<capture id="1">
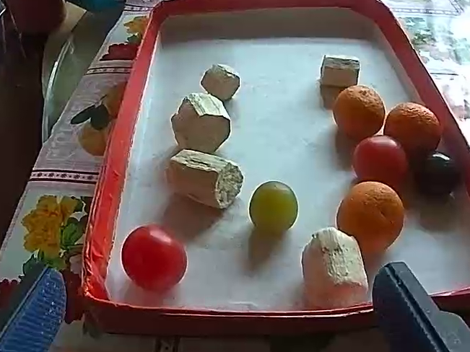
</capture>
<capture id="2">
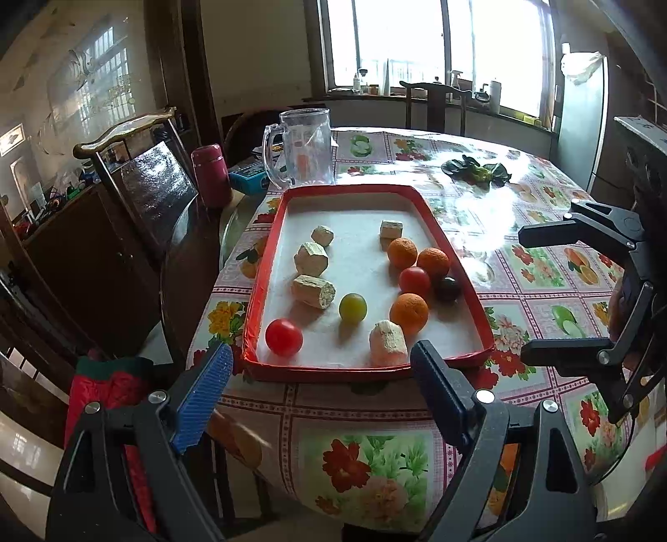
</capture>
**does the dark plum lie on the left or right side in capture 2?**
right

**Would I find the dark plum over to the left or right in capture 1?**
right

